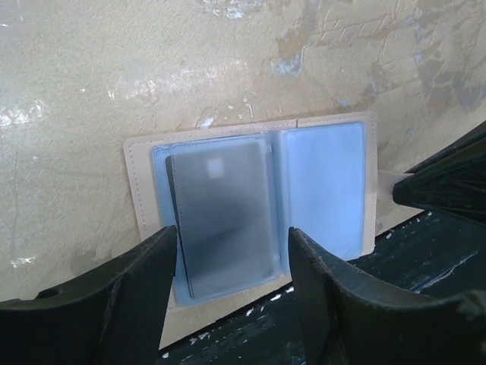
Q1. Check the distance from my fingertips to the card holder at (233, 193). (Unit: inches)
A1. 1.2 inches

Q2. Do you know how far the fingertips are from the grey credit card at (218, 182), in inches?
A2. 1.3 inches

